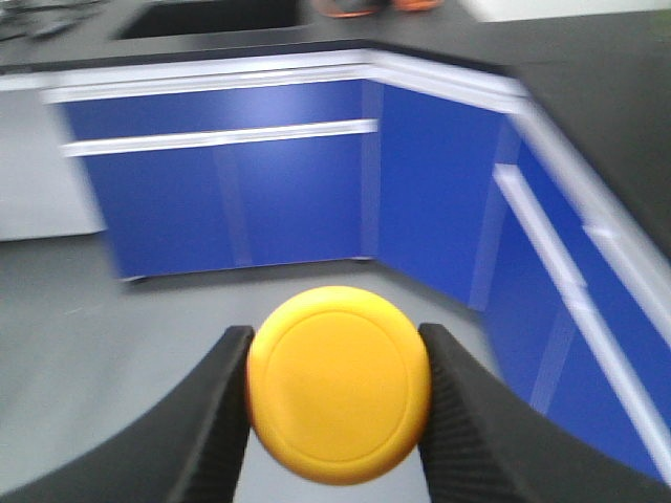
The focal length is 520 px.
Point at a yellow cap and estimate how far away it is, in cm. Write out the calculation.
Location: (339, 374)
Endpoints: (247, 385), (430, 385)
Size in the image = 430 − 247 = 183 px
Physical size ≈ 3.5 cm
Distance = focal length × physical size ÷ size in the image = 520 × 3.5 ÷ 183 = 9.9 cm
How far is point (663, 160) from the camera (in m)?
0.716
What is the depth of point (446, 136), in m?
1.195
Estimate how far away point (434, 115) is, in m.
1.190
